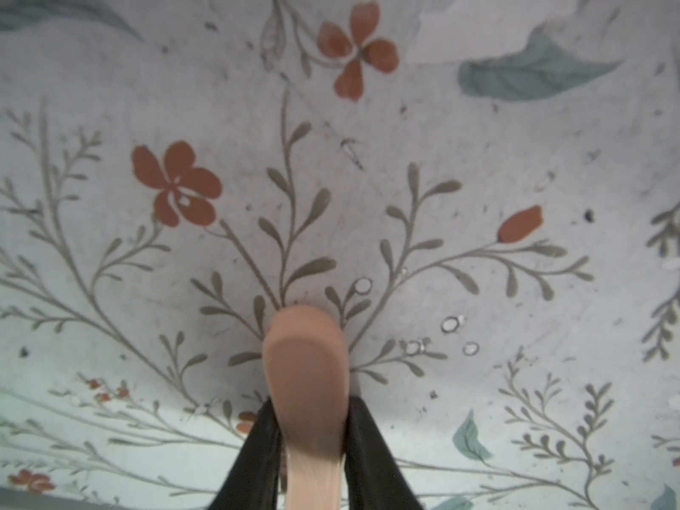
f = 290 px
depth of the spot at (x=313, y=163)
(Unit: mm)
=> 66 millimeters
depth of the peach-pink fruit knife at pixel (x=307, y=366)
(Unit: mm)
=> 79 millimeters
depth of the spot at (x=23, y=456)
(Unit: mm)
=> 100 millimeters
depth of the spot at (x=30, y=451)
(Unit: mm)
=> 100 millimeters
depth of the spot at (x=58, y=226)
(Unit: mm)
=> 66 millimeters
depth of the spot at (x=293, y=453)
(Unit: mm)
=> 87 millimeters
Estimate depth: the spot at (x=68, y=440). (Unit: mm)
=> 98 millimeters
